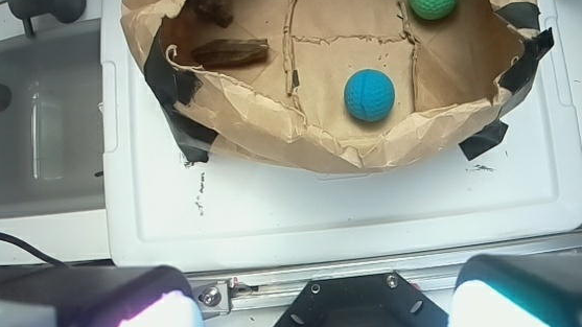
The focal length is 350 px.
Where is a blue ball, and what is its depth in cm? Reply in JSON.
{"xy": [369, 94], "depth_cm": 26.2}
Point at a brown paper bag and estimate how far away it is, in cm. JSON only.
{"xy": [309, 145], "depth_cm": 16.6}
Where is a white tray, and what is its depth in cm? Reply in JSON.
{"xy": [342, 214], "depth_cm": 28.5}
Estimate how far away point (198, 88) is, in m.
0.174
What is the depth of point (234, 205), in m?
0.288
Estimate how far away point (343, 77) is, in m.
0.296
